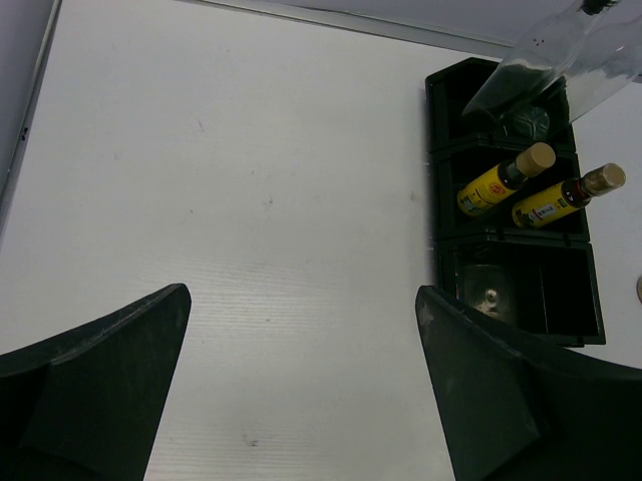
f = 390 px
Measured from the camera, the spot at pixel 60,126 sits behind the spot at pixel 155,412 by 34.7 centimetres.
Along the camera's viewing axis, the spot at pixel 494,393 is 8.4 centimetres out.
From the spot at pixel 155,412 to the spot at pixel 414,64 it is 60.3 centimetres.
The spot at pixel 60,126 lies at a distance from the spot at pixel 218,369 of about 34.5 centimetres.
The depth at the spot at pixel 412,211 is 52.1 centimetres.
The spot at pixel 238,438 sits 41.3 centimetres from the camera.
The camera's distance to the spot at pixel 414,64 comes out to 58.7 centimetres.
